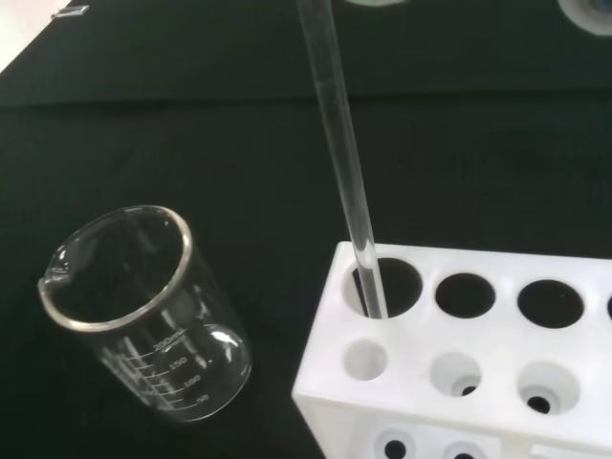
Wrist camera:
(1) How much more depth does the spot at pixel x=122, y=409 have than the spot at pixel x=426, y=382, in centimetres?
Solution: 12.5
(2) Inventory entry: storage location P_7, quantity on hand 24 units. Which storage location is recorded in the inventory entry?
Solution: P_7
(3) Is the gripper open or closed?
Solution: The gripper's jaws are not clearly visible, so its state cannot be determined.
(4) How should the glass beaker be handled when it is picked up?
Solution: Gently, with a light, steady grip
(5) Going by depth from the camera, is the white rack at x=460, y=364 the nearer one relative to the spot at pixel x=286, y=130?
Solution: Yes
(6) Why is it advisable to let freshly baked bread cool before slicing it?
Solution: Cooling allows the crumb to set, so the bread slices cleanly without becoming gummy.
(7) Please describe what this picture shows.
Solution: An empty glass beaker stands on a dark surface beside a white plastic rack with round holes, and a slender transparent rod or tube extends into one of the holes.
